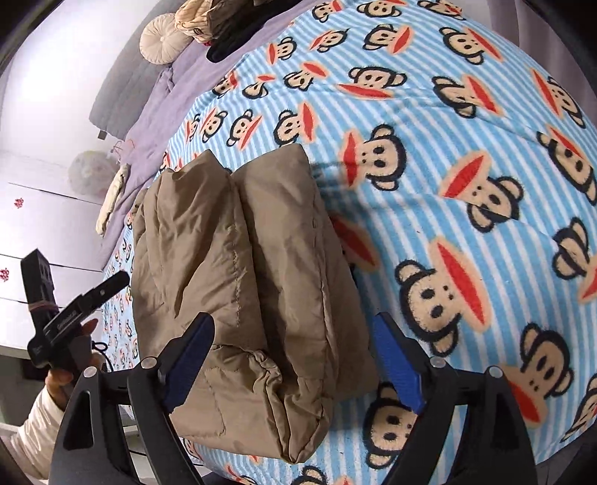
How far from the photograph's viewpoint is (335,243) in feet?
0.562

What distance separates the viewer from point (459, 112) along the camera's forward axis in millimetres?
145

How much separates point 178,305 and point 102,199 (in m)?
2.650

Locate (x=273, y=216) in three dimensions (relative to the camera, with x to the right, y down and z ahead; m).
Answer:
(-0.013, -0.026, 0.155)

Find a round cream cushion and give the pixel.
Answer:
(162, 40)

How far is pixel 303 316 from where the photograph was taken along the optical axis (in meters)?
0.129

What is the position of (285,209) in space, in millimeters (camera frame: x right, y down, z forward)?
(-5, -31, 153)

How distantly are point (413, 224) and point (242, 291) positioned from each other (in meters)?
0.147

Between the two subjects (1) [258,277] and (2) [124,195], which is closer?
(1) [258,277]

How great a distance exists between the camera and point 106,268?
1.003 meters

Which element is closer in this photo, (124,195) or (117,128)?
(124,195)

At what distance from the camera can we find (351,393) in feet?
0.503

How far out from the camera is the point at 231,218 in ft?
0.526

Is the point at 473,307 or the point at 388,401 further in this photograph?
the point at 388,401

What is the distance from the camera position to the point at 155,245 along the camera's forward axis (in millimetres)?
171

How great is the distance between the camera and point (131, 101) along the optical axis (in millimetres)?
1081

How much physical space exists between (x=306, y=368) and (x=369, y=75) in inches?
12.32

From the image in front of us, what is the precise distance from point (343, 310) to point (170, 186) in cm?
15.8
